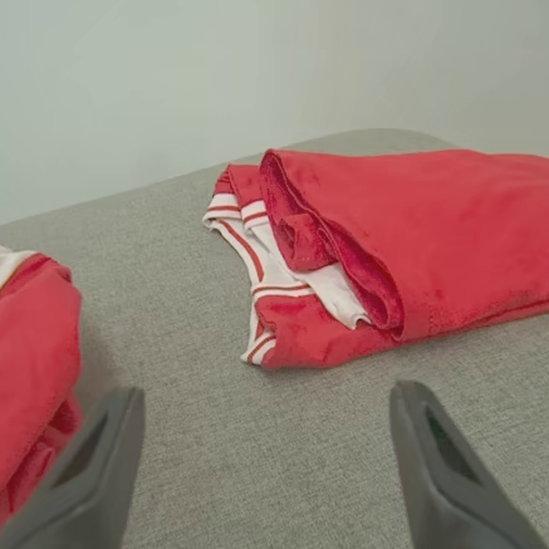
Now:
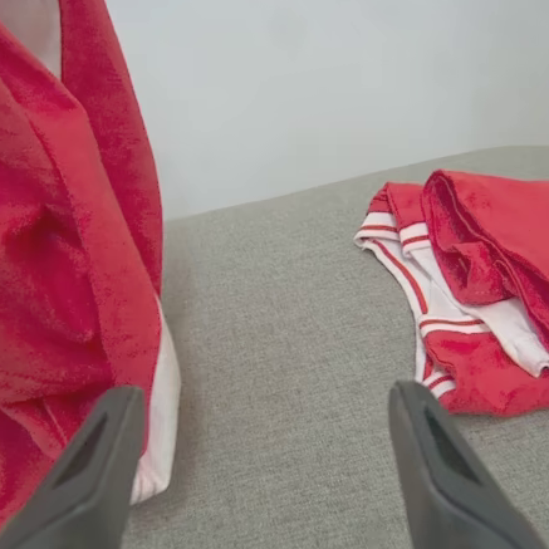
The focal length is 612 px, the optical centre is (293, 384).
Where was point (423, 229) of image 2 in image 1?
[262, 206]
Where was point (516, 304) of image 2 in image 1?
[338, 267]
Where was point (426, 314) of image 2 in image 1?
[260, 283]
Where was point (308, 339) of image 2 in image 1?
[152, 315]
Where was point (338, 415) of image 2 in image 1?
[177, 381]
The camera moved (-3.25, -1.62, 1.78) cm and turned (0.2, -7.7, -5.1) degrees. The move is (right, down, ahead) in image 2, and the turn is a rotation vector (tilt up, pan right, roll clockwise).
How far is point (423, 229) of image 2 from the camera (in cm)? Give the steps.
Same point in image 1: (262, 206)
Lens distortion: small
With the camera's turn undone = (262, 206) rotated by (-0.2, 7.7, 5.1) degrees = (360, 209)
Shift in x = 360 − 423 = -63 px
Pixels from centre = 360 − 293 = 67 px
Depth = (focal length × move right − pixels from centre × move ahead) / shift = (612 × (-3.25) − 67 × 1.78) / (-63) = (-1989 − 119.26) / (-63) = -2108.26 / (-63) = 33.5 cm
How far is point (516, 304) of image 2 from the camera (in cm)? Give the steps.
Same point in image 1: (338, 267)
Lens distortion: small
With the camera's turn undone = (338, 267) rotated by (-0.2, 7.7, 5.1) degrees = (432, 275)
Shift in x = 432 − 516 = -84 px
Pixels from centre = 432 − 293 = 139 px
Depth = (focal length × move right − pixels from centre × move ahead) / shift = (612 × (-3.25) − 139 × 1.78) / (-84) = (-1989 − 247.42) / (-84) = -2236.42 / (-84) = 26.6 cm
